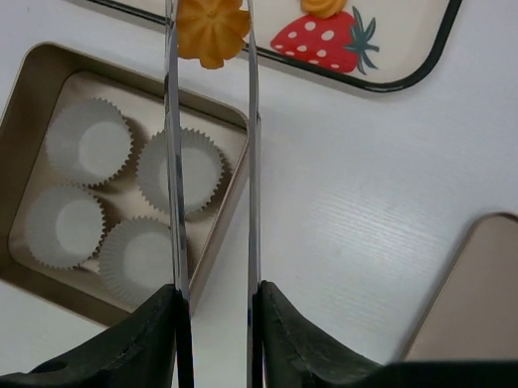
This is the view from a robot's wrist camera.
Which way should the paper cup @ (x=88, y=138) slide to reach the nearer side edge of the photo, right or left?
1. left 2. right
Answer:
1
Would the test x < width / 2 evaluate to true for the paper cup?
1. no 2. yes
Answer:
2
